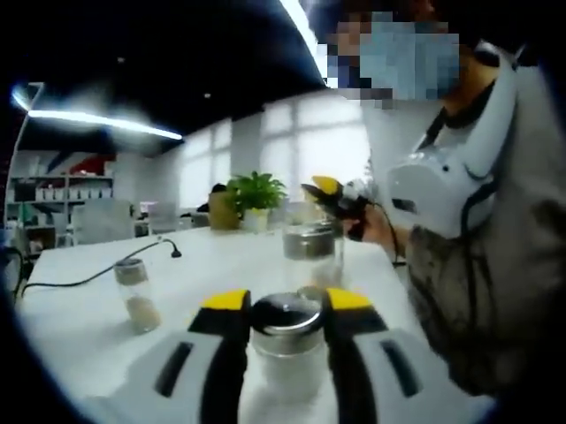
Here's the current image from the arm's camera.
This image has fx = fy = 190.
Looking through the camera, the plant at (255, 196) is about 1.084 m away.
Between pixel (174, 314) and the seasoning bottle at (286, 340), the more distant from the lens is pixel (174, 314).
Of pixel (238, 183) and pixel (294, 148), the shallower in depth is pixel (238, 183).
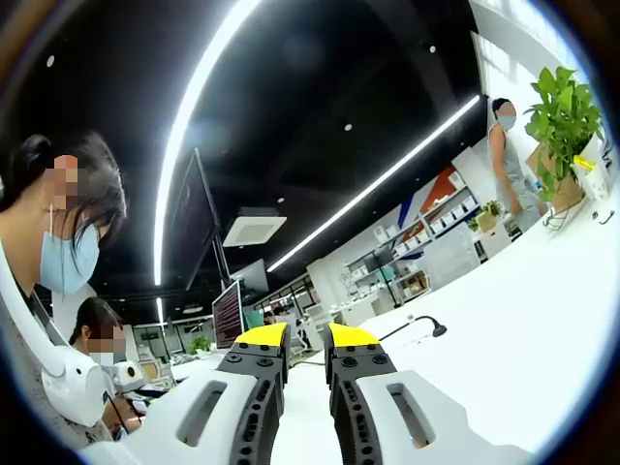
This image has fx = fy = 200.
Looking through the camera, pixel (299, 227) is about 4.153 m away.
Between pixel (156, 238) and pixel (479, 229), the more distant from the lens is pixel (156, 238).
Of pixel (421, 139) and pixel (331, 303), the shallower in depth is pixel (421, 139).
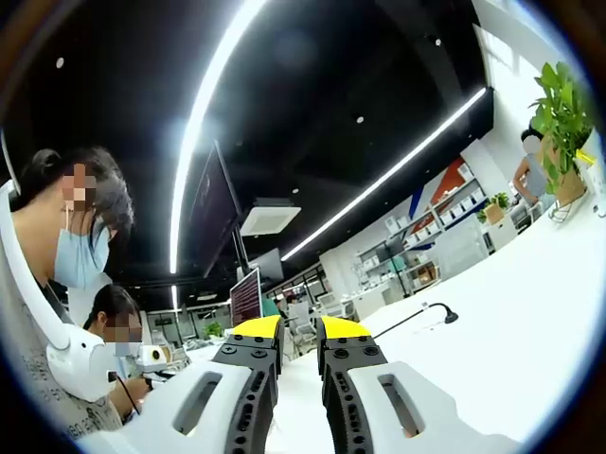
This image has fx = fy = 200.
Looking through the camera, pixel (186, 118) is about 1.552 m away.
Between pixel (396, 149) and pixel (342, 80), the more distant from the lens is pixel (396, 149).
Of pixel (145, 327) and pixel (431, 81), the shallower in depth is pixel (431, 81).
